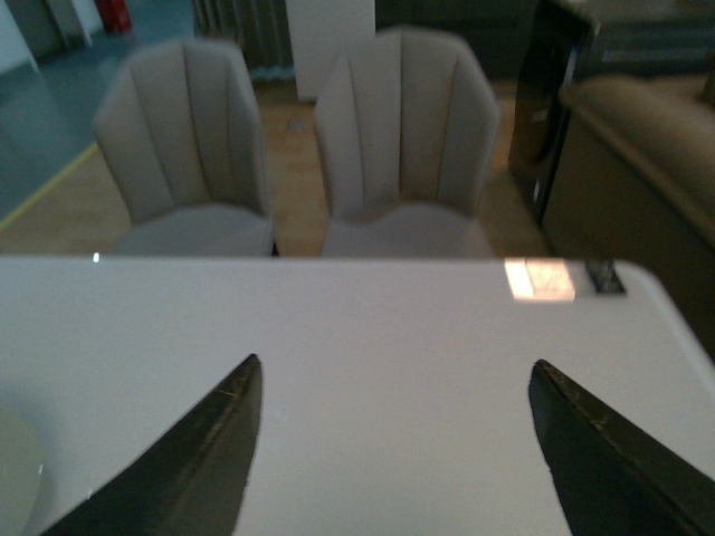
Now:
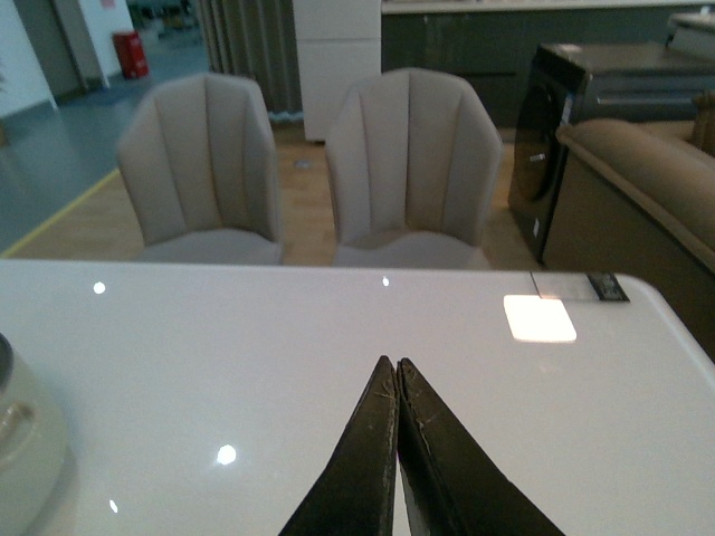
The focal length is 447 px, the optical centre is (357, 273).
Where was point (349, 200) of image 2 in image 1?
[340, 174]
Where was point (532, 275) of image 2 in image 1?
[527, 265]
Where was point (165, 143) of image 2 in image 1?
[145, 117]
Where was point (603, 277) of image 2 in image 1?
[602, 266]
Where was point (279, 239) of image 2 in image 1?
[270, 214]
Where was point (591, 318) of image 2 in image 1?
[588, 314]
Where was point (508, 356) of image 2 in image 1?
[500, 358]
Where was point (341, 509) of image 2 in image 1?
on the gripper
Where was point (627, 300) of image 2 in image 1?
[624, 293]
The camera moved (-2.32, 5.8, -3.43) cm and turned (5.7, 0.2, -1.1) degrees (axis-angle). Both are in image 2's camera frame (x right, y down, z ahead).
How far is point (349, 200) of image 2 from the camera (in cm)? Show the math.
Match in image 1: (340, 174)
Lens distortion: small
Without the rotation = (340, 174) rotated by (-5.7, -0.2, 1.1) degrees = (340, 219)
Disparity in y = 219 - 200 = 19 px
Pixels from centre = 219 - 273 = -54 px
Depth = (focal length * move down - pixels from centre * move ahead) / disparity = (447 * 5.8 - (-54) * (-3.43)) / 19 = (2592.6 - 185.22) / 19 = 2407.38 / 19 = 126.7 cm
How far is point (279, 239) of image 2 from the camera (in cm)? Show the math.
Match in image 1: (270, 214)
Lens distortion: small
Without the rotation = (270, 214) rotated by (-5.7, -0.2, 1.1) degrees = (270, 257)
Disparity in y = 257 - 239 = 18 px
Pixels from centre = 257 - 273 = -16 px
Depth = (focal length * move down - pixels from centre * move ahead) / disparity = (447 * 5.8 - (-16) * (-3.43)) / 18 = (2592.6 - 54.88) / 18 = 2537.72 / 18 = 141.0 cm
